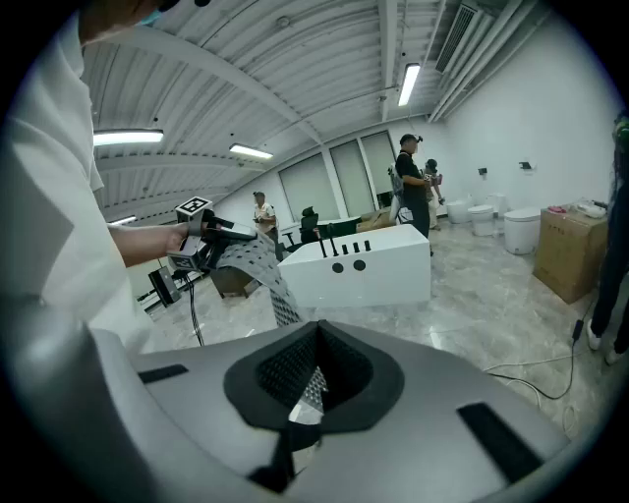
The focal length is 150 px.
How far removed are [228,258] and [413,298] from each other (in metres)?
1.426

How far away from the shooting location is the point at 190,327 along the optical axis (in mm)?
1734

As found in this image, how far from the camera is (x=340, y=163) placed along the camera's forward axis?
372.8cm

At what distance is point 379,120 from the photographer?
280.1 cm

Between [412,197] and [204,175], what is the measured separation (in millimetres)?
4676

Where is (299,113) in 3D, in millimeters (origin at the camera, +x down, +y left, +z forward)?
(-2620, 361, 2218)

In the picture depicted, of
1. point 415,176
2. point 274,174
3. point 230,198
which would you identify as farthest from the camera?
point 230,198

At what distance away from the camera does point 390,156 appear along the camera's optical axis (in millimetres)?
3279

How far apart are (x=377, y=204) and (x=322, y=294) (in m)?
3.166

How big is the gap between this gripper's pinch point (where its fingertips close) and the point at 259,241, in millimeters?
255

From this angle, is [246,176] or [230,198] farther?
[230,198]

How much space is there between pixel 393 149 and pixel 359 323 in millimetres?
4103

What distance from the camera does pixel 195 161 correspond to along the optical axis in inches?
84.48

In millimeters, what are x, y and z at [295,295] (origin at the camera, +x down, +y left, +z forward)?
(502, 262, 1654)

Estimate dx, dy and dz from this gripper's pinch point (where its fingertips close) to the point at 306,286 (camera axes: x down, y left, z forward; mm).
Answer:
(317, 121, 1441)

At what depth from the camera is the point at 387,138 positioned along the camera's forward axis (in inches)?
123.11

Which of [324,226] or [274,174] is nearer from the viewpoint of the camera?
[324,226]

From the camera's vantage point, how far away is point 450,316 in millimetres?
878

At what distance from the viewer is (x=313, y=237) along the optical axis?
2.818 metres

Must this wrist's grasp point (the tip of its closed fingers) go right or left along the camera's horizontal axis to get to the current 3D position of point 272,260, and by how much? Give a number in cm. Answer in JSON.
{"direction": "left", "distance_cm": 8.9}

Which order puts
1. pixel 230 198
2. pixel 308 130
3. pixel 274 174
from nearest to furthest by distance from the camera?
pixel 308 130 → pixel 274 174 → pixel 230 198

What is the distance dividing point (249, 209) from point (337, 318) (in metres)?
5.077

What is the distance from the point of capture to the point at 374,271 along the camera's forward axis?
1.222 meters

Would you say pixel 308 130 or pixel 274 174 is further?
pixel 274 174

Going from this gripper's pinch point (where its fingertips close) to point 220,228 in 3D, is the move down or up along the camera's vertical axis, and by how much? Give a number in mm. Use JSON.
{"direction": "up", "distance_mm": 100}

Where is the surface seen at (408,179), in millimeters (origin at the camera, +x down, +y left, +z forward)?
(-879, -1094, 1550)

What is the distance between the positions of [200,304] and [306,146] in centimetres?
460.7
